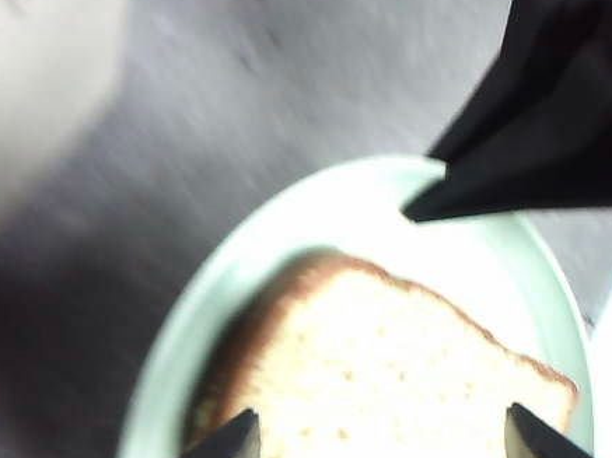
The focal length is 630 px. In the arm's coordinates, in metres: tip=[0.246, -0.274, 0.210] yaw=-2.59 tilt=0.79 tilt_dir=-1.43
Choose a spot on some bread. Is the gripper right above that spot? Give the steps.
Bread: pixel (387, 451)
Going straight down, the gripper lands at: (310, 447)
Gap right in the image ≈ 0.024 m
Gap up in the image ≈ -0.001 m
Image right, in the arm's axes = (cos(yaw), sin(yaw)) = (cos(-2.59), sin(-2.59)) = (-0.852, -0.524)
Image up, in the arm's axes = (-sin(yaw), cos(yaw)) = (0.524, -0.852)
Move = gap right × image right + gap up × image up = 0.024 × (-0.852, -0.524) + (-0.001) × (0.524, -0.852) = (-0.021, -0.012) m
Goal = tip + move = (0.246, -0.274) + (-0.021, -0.012) = (0.225, -0.286) m
Distance to move = √((-0.021)² + (-0.012)²) = 0.024 m
Lined up (within 0.02 m)? 0.024 ≥ 0.02, so no
